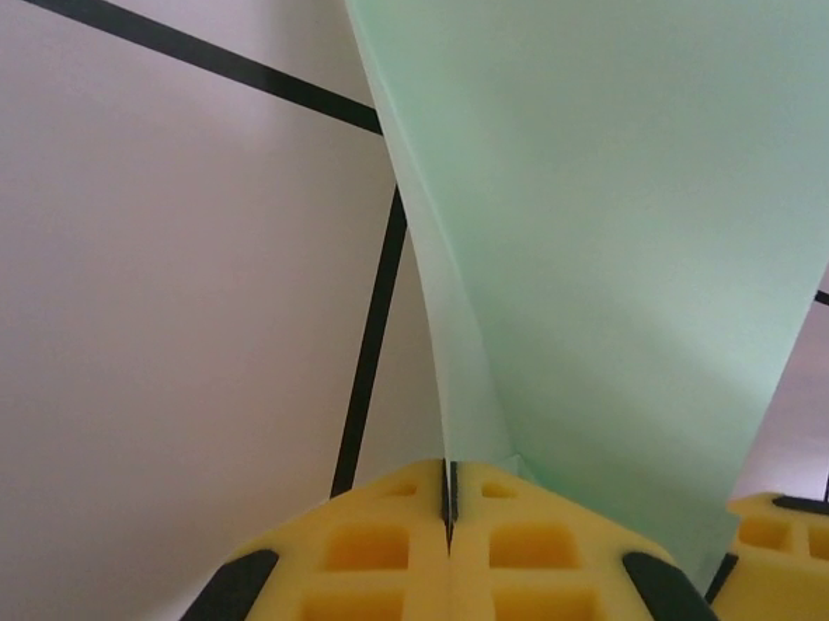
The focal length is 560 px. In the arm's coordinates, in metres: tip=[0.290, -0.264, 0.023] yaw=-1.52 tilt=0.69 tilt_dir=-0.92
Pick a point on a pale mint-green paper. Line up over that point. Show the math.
Pale mint-green paper: at (633, 133)
Spot straight below the gripper: (406, 460)
Error right in the image ≈ 0.032 m
Error up in the image ≈ 0.061 m
Image right, in the arm's axes = (cos(yaw), sin(yaw)) = (cos(-1.52), sin(-1.52)) = (0.051, -0.999)
Image up, in the arm's axes = (-sin(yaw), cos(yaw)) = (0.999, 0.051)
Move = error right · image right + error up · image up = 0.032 · (0.051, -0.999) + 0.061 · (0.999, 0.051) = (0.063, -0.029) m
New position = tip + move = (0.290, -0.264) + (0.063, -0.029) = (0.353, -0.293) m
Distance to move = √(0.063² + (-0.029)²) = 0.069 m
Lined up before the move (within 0.02 m)? 0.069 ≥ 0.02, so no
